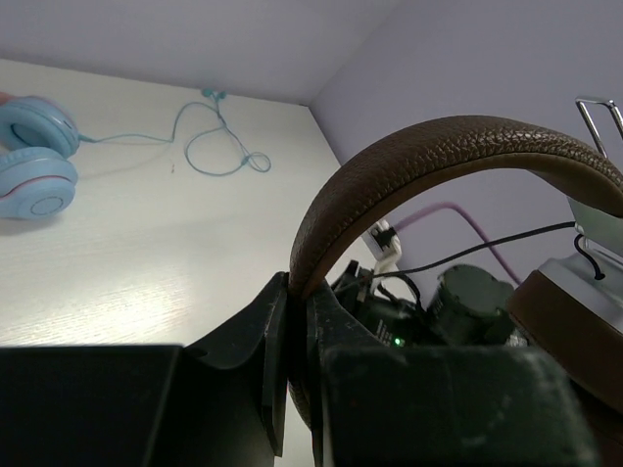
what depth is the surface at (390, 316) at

37.2 cm

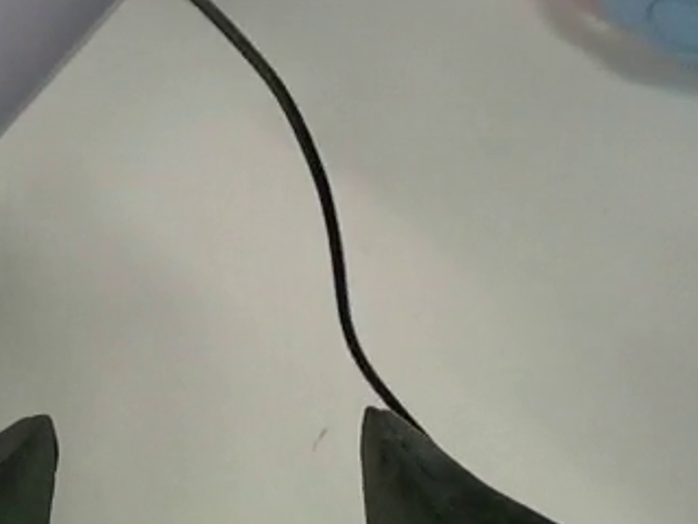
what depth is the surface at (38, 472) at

12.8 cm

